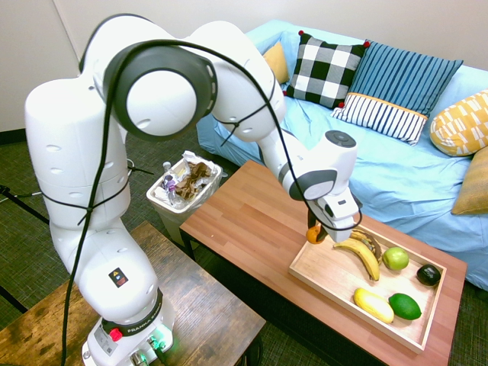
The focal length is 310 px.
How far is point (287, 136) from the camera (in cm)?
71.1
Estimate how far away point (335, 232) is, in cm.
76.6
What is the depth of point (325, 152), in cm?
65.1
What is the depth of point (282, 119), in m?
0.480
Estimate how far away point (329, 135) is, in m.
0.673
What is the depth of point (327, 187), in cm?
66.0
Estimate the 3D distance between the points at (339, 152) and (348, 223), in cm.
19.3
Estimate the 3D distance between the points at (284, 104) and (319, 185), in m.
0.236
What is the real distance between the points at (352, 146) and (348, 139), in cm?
2.1
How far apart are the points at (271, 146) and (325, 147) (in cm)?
11.8
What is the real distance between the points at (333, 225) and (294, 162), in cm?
21.3
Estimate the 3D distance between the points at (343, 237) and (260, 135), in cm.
41.1
